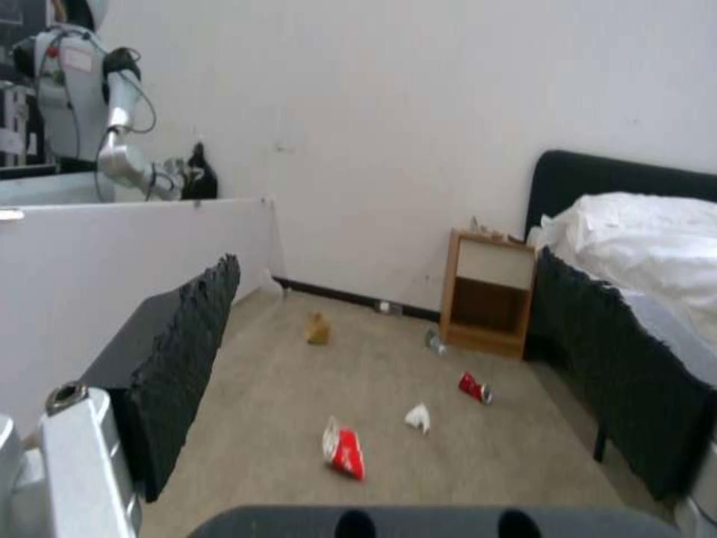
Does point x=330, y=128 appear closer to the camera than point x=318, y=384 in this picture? No.
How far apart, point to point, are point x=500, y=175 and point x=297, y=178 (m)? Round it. 1.2 metres.
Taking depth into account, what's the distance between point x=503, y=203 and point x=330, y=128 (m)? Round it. 1.1 metres.
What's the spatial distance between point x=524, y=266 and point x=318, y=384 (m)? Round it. 1.1 metres.
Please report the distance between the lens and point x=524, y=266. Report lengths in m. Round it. 1.8 metres.
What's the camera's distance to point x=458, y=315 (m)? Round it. 2.0 metres.
